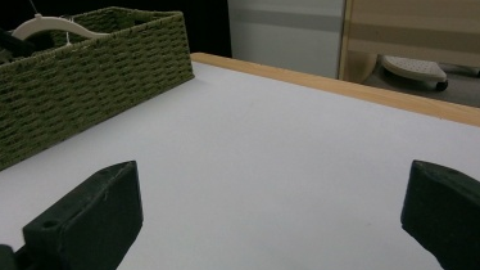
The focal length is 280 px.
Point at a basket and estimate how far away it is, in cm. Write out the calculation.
Location: (54, 91)
Opposite edges: (54, 47), (92, 125)
Apparent size = √((92 - 54)² + (125 - 47)²) = 87 px
Actual size ≈ 12.0 cm
Distance = focal length × actual size / apparent size = 280 × 12.0 / 87 = 38.6 cm
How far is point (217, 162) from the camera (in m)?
0.340
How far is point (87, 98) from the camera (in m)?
0.421
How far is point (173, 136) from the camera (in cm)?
39.6
